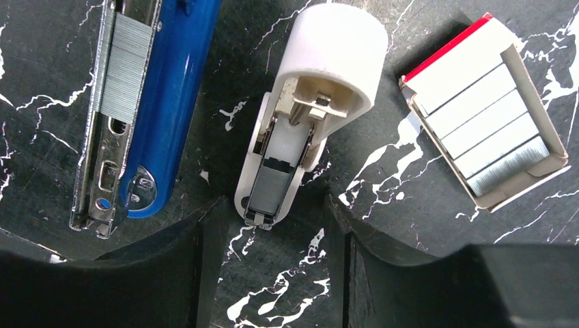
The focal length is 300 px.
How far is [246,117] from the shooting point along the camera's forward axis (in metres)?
0.132

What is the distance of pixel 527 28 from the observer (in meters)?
0.115

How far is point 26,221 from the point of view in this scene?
16.0cm

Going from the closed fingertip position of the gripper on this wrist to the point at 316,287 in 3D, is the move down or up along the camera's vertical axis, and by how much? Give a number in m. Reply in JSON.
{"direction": "down", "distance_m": 0.056}

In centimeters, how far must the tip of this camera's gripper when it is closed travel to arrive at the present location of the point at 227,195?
2.4

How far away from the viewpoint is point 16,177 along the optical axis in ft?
0.484

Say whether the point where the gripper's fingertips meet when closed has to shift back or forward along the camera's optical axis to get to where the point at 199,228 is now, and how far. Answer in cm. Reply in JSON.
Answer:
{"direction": "back", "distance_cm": 5.0}

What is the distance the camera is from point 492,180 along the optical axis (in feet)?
0.453

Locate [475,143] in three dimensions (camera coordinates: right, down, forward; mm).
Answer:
(82, -10, 130)

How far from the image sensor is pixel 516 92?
0.393 ft

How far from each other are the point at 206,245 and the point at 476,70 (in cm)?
12.2

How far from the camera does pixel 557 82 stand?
0.407 feet

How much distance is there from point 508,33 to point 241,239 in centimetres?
14.8

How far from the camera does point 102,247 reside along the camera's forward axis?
0.168 meters

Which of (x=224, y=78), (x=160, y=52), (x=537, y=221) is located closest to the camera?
(x=160, y=52)

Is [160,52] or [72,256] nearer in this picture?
[160,52]

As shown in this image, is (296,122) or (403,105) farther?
(403,105)

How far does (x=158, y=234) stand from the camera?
9.4 cm

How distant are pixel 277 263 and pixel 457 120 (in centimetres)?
11.9

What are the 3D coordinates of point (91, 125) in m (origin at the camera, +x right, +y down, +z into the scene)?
(-0.069, -0.014, 0.102)

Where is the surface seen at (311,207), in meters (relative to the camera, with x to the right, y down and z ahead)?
(0.011, 0.021, 0.154)

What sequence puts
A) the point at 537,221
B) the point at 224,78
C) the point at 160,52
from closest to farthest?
the point at 160,52, the point at 224,78, the point at 537,221

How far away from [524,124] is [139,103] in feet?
0.507

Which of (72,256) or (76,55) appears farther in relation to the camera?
(72,256)

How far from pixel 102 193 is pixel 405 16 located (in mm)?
135

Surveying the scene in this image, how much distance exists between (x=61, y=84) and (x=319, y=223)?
13.6 cm

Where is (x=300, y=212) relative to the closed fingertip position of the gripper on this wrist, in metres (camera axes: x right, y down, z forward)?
(0.013, 0.006, 0.006)
